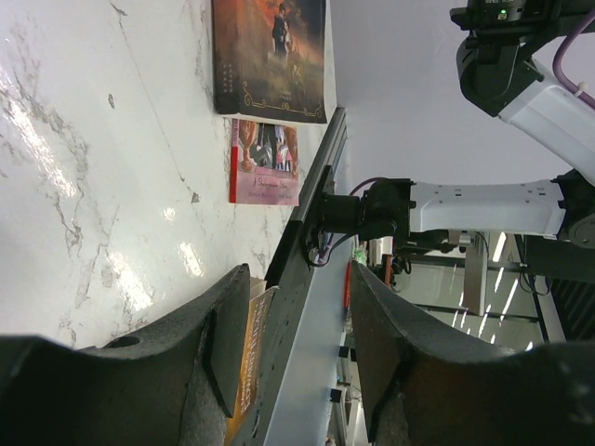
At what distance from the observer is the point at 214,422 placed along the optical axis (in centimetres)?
8.8

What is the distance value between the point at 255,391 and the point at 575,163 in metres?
0.43

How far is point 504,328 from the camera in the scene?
417.2cm

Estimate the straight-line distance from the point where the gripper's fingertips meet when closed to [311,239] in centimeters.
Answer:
39.5

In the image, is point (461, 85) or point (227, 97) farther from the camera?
point (461, 85)

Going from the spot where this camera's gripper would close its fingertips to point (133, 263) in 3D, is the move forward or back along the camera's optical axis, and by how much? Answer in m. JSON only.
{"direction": "forward", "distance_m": 0.049}

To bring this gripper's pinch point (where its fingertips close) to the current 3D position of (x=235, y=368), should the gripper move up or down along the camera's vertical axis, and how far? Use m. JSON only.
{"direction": "down", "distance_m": 0.027}

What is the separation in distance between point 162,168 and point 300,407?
49.2 cm

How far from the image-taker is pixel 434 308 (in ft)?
13.31

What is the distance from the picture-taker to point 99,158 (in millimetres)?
172

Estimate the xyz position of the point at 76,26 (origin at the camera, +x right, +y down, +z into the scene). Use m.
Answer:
(-0.098, -0.086, 0.155)

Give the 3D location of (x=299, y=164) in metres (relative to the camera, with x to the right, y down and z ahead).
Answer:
(-0.004, -0.082, 0.498)

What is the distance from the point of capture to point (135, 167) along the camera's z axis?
0.640 ft

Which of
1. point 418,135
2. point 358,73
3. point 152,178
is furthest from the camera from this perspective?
point 418,135

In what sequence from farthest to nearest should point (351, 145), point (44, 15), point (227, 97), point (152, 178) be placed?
point (351, 145) > point (227, 97) > point (152, 178) > point (44, 15)

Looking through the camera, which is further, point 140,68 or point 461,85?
point 461,85

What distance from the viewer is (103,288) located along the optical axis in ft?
0.59

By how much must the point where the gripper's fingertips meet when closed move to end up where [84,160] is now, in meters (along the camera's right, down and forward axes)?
(-0.097, -0.048, 0.014)

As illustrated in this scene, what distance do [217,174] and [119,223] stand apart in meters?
0.11

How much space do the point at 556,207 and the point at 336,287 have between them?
470 mm

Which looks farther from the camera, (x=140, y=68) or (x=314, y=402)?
(x=314, y=402)

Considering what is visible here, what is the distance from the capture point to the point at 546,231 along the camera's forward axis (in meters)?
0.48

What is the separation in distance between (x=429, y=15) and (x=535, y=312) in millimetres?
4501

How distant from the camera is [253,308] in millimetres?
288

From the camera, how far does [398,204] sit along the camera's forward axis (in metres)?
0.53

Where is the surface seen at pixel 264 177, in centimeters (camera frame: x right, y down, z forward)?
(-3.7, -4.5, 34.8)

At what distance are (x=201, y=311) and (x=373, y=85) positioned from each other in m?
0.74
